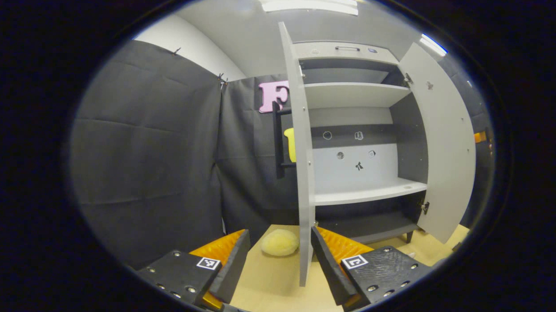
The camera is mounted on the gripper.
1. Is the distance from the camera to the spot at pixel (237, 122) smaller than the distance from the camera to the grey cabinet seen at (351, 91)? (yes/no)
no
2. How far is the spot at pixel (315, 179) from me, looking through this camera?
28.2 in
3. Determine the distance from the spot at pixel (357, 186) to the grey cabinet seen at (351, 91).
20.8 in
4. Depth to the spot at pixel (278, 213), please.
36.1 in
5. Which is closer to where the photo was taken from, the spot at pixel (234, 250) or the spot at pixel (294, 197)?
the spot at pixel (234, 250)
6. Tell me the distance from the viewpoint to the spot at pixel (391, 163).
23.6 in
